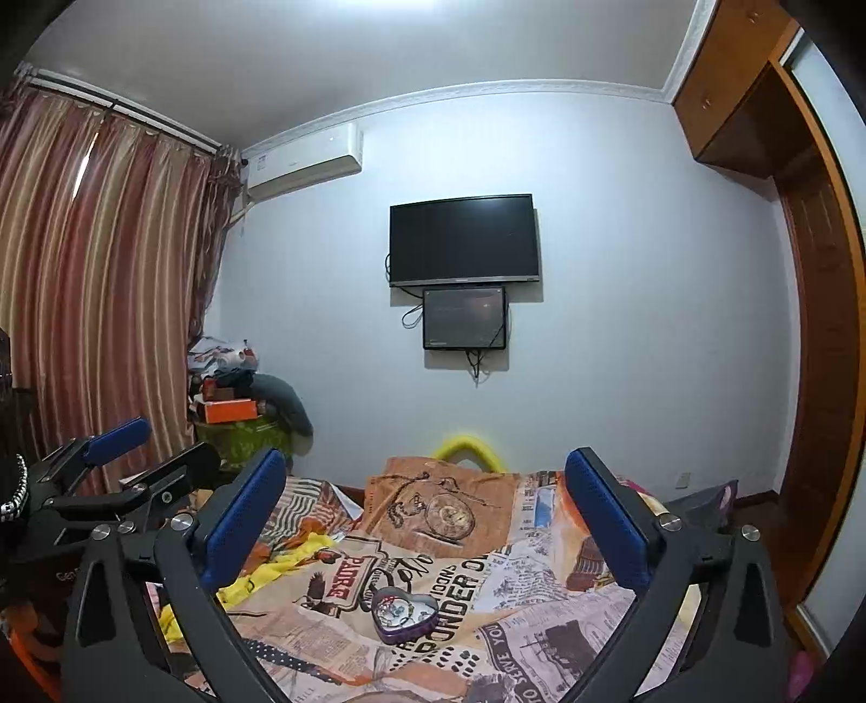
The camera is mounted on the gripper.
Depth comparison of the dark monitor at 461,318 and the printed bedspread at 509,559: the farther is the dark monitor.
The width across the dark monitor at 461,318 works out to forty centimetres.
